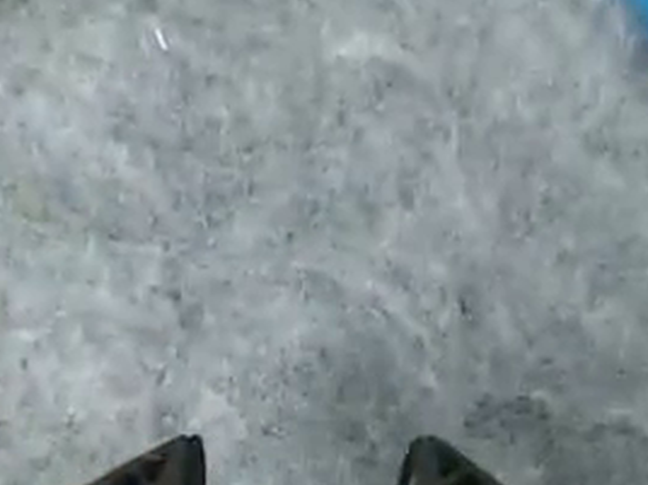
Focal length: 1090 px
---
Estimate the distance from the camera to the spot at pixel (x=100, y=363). 15.6 centimeters
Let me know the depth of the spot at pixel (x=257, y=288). 15.9 centimeters
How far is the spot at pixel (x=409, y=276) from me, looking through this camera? 16.1 centimeters
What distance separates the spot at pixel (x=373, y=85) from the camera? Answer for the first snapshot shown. 16.2 centimeters
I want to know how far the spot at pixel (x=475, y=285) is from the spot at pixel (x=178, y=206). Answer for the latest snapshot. 4.5 centimeters
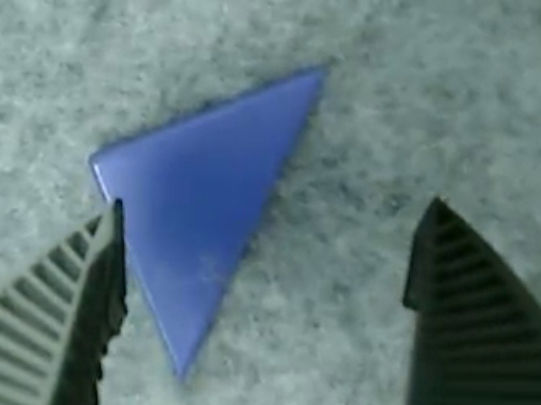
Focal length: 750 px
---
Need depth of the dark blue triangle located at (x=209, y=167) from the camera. 14.4 centimeters
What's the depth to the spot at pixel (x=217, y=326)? 15.8 centimeters
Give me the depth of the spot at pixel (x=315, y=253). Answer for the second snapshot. 15.8 centimeters
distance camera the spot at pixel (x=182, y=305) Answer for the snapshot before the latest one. 15.7 centimeters
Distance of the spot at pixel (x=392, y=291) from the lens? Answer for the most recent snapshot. 16.2 centimeters
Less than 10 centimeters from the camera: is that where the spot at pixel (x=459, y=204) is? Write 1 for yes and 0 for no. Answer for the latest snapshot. 0
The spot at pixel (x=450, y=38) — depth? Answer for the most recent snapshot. 15.2 centimeters
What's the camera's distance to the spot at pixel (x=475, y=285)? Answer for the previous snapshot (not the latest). 16.2 centimeters
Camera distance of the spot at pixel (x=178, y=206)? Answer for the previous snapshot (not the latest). 15.8 centimeters
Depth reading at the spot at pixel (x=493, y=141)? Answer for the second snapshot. 15.8 centimeters
